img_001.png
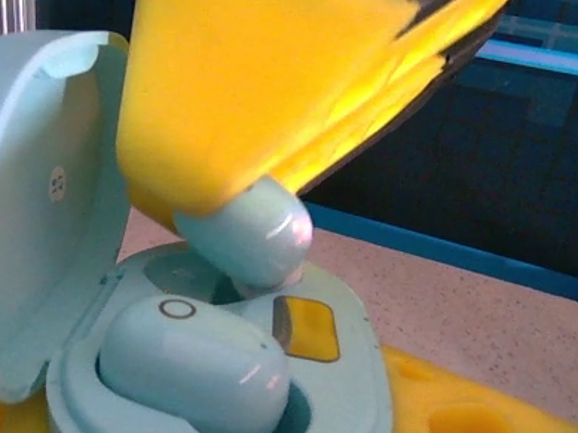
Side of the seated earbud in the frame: left.
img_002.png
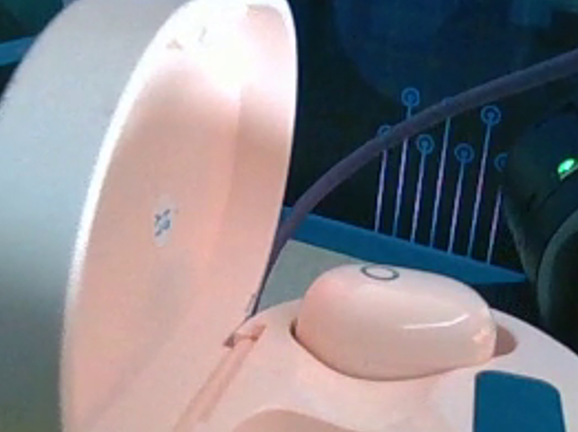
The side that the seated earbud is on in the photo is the right.
